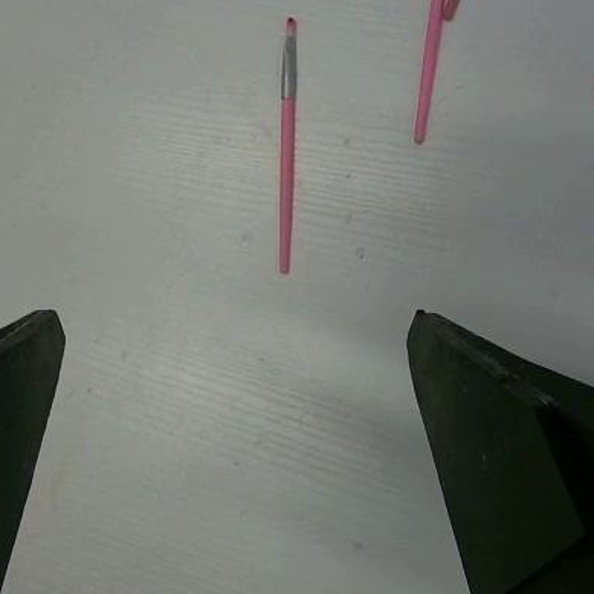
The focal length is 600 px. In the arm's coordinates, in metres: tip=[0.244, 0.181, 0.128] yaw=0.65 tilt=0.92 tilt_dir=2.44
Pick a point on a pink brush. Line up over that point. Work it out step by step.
Pink brush: pixel (289, 71)
Spot straight below the gripper: (315, 294)
Offset right in the picture ≈ -0.010 m
Offset up in the picture ≈ 0.104 m
Picture right, in the arm's axes = (cos(yaw), sin(yaw)) = (cos(0.65), sin(0.65)) = (0.796, 0.605)
Picture up, in the arm's axes = (-sin(yaw), cos(yaw)) = (-0.605, 0.796)
Move = offset right × picture right + offset up × picture up = -0.010 × (0.796, 0.605) + 0.104 × (-0.605, 0.796) = (-0.071, 0.077) m
New position = tip + move = (0.244, 0.181) + (-0.071, 0.077) = (0.173, 0.258) m
Distance to move = √((-0.071)² + 0.077²) = 0.105 m
Lined up to begin with (within 0.02 m)? 0.105 ≥ 0.02, so no
